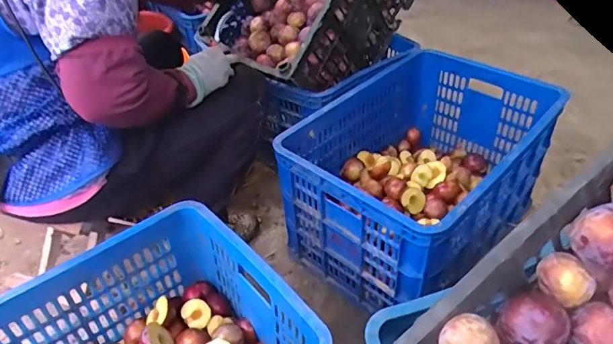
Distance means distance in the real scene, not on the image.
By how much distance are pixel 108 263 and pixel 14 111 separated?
255 mm

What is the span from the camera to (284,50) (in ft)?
3.60

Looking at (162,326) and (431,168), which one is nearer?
(162,326)

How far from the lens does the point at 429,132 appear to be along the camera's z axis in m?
1.26

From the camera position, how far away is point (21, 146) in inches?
26.86

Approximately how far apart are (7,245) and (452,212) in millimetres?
1035

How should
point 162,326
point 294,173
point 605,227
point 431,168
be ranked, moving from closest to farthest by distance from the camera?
point 605,227
point 162,326
point 294,173
point 431,168

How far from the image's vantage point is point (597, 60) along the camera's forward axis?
157.0 cm

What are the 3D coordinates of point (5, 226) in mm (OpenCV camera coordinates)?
(-782, 140, 1205)

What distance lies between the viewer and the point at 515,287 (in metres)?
0.46

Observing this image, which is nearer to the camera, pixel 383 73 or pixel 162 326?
pixel 162 326

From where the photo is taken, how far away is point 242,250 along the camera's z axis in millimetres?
677

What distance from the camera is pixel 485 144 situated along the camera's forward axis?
1.14 metres

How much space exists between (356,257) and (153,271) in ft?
1.18

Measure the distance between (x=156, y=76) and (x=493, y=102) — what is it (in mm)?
782

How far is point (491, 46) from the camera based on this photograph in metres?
1.80

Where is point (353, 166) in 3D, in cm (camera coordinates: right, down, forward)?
(10.8, -1.2, 106.0)

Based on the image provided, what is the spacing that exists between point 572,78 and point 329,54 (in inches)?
38.89

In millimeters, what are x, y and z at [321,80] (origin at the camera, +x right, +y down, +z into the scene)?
(36, -218, 1110)

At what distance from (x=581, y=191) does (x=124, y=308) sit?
68.1 centimetres

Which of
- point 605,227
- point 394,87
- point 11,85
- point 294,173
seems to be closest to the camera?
point 605,227

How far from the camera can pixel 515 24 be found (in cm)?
179.4

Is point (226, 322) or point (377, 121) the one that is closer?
point (226, 322)
